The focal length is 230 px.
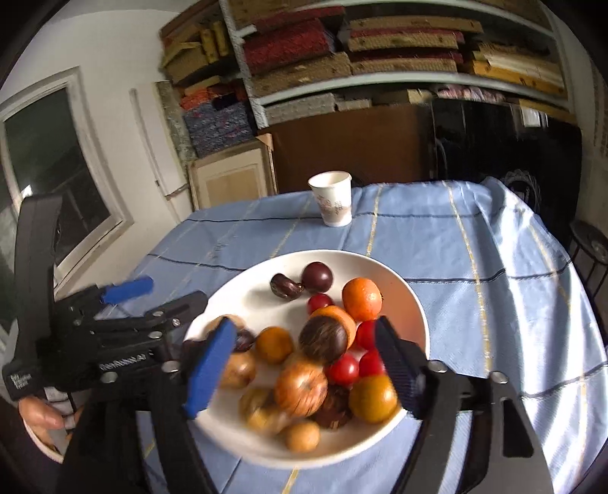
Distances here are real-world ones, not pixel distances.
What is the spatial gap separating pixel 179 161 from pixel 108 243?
748 mm

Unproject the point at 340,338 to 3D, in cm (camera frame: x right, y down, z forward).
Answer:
(2.6, 6.1, 17.1)

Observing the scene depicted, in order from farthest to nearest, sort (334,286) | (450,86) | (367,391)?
(450,86)
(334,286)
(367,391)

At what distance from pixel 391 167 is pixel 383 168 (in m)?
0.045

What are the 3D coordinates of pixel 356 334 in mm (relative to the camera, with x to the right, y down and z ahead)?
(47, 71, 208)

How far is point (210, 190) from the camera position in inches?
55.46

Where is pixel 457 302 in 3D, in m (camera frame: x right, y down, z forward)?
(0.179, 0.051, 0.230)

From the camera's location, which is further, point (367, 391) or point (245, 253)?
point (245, 253)

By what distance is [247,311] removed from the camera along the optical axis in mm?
293

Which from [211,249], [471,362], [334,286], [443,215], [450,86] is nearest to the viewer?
[471,362]

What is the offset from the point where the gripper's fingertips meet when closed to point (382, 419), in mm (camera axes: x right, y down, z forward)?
(55, 82, 7)

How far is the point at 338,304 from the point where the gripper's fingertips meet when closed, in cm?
14.7

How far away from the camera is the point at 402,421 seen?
0.504 feet

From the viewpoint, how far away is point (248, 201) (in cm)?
61.8

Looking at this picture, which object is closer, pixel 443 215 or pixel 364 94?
pixel 443 215

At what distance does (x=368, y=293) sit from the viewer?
220mm

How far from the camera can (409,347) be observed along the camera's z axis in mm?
88

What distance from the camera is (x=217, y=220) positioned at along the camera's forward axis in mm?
581

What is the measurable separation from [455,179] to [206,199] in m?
1.487

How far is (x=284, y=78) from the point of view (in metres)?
0.946

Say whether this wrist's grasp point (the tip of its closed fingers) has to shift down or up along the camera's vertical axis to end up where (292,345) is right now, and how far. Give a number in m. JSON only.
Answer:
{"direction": "down", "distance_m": 0.046}

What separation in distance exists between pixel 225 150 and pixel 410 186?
1.238m

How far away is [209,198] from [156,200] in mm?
367

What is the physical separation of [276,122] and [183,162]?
0.747 m

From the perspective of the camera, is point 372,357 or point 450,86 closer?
point 372,357

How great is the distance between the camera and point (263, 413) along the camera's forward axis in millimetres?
151

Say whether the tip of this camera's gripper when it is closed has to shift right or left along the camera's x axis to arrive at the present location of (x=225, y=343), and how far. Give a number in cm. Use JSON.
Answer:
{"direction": "left", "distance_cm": 4.1}
